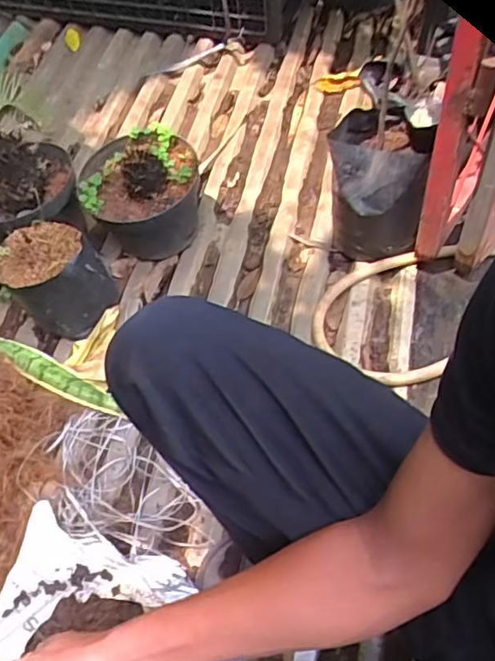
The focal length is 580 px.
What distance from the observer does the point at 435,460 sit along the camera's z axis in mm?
384

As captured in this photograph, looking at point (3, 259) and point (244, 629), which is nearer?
point (244, 629)

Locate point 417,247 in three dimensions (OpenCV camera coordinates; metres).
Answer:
(0.283, -0.137, 0.967)

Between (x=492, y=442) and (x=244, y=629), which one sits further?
(x=244, y=629)

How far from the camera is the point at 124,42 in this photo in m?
1.52

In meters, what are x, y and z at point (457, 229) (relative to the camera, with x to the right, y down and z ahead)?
(0.362, -0.173, 1.004)

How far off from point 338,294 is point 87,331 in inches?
17.40

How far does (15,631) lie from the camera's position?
0.73m

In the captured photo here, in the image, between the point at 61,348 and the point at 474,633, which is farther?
the point at 61,348

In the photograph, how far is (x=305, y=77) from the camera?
4.421 ft

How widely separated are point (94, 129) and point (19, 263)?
0.56 metres

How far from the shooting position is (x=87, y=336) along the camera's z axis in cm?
100.5

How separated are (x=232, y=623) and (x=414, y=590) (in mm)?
153

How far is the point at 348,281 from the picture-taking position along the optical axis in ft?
3.28

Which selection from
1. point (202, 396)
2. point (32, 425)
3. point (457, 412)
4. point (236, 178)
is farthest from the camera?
point (236, 178)

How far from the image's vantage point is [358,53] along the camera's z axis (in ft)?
4.54

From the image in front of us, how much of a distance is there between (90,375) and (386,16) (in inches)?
43.28

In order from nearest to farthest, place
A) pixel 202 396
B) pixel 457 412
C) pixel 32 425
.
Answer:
pixel 457 412 < pixel 202 396 < pixel 32 425

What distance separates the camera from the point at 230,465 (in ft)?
1.53

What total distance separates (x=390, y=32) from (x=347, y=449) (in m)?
1.25

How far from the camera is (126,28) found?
1.51 meters

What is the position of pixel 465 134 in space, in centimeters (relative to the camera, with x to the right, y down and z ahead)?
(29.6, -26.6, 79.1)

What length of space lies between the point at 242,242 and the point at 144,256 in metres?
0.19
